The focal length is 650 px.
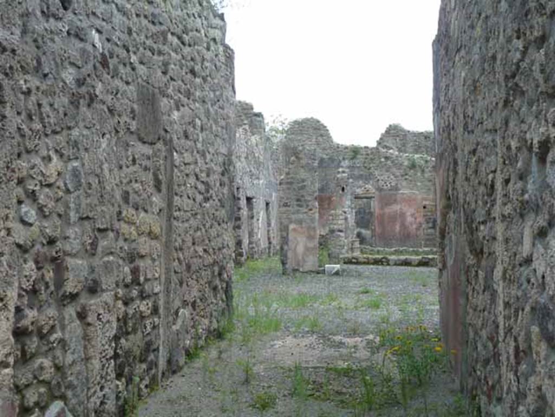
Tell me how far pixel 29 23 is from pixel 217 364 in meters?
3.31

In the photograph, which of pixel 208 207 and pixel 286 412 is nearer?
pixel 286 412

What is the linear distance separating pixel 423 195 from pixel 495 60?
19.6 m

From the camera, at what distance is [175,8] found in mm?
5344

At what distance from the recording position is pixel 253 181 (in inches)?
727

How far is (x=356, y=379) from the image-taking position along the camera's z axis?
4.99 metres

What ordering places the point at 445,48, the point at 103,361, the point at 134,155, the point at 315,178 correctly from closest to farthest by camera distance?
the point at 103,361 < the point at 134,155 < the point at 445,48 < the point at 315,178

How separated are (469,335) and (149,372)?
7.24 feet

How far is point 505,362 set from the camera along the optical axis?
280 cm

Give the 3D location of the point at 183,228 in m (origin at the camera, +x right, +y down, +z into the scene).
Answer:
(-0.79, 0.17, 5.47)

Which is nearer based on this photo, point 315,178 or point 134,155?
point 134,155

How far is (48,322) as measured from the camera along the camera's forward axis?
3141 millimetres

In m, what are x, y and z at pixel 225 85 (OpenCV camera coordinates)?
(-0.54, -1.26, 6.73)

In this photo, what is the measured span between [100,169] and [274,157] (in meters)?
18.9

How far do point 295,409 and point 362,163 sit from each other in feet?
64.6

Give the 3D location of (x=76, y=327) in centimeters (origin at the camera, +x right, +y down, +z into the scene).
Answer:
(-105, 62, 341)

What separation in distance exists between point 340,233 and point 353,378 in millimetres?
12482

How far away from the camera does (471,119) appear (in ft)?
12.8

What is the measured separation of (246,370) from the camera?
203 inches

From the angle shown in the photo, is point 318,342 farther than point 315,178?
No

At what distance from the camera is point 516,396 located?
8.23ft

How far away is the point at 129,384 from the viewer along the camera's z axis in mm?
4211

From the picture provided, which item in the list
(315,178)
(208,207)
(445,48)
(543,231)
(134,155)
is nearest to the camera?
(543,231)
